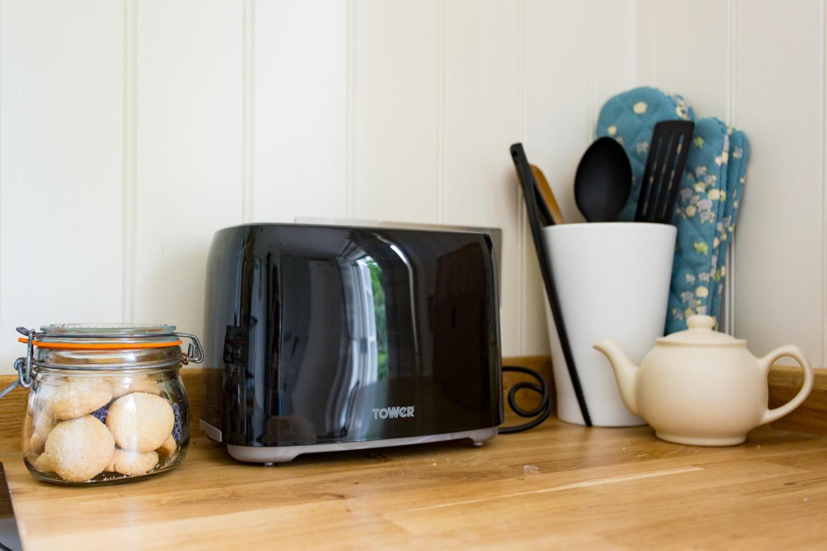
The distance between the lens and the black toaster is 938 mm.
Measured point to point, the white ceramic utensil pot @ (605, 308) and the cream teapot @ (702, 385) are 144 mm apart.
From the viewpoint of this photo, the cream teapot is 1001 mm away.
